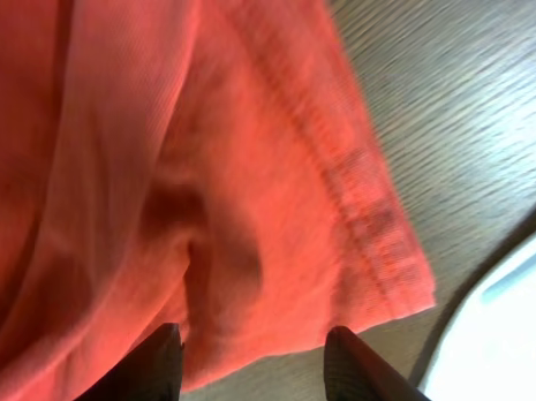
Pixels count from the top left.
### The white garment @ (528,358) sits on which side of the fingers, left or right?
right

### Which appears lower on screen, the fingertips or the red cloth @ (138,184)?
the fingertips

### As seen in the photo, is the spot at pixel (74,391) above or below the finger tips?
below

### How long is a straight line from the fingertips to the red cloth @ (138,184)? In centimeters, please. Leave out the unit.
6.8

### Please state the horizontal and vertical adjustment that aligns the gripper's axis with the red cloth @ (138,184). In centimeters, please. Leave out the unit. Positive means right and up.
(-4.0, 2.4)

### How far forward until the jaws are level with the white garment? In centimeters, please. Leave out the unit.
4.8

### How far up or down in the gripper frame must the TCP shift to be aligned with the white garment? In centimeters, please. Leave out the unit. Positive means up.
-5.6

